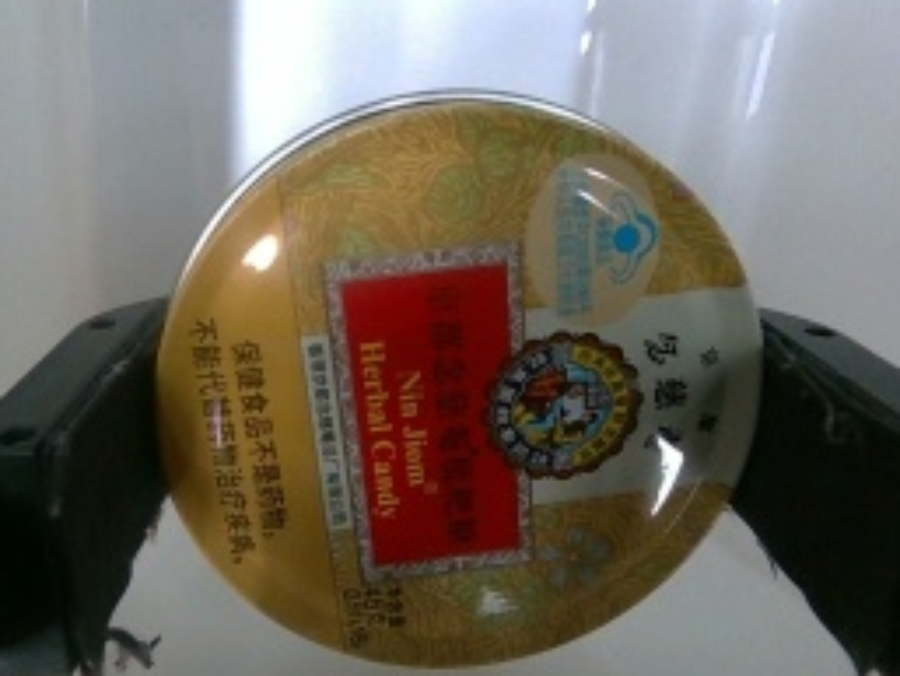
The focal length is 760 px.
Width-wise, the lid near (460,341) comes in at 7 centimetres.
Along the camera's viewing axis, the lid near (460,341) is 8 centimetres out.
